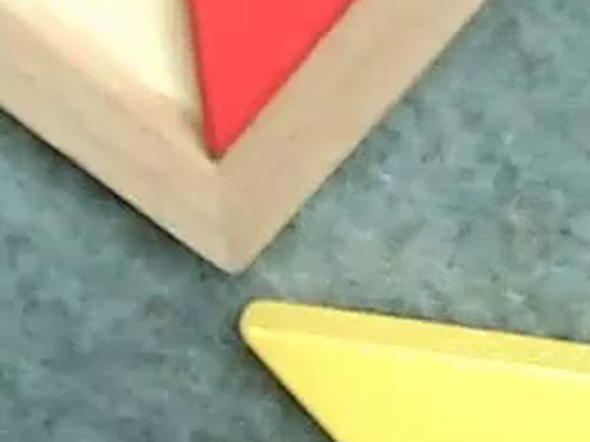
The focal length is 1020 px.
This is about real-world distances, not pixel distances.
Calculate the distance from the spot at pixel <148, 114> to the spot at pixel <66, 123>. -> Approximately 0.009 m.
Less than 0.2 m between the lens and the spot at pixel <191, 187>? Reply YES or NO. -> YES
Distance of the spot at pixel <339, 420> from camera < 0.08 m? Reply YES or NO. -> NO
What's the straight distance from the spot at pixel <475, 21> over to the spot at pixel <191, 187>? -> Somewhere around 0.036 m.
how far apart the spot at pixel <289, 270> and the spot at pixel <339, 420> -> Looks like 0.019 m.
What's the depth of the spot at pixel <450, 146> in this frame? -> That's 0.118 m.
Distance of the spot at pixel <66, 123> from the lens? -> 0.111 m from the camera.
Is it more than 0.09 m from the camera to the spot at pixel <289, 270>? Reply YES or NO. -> YES
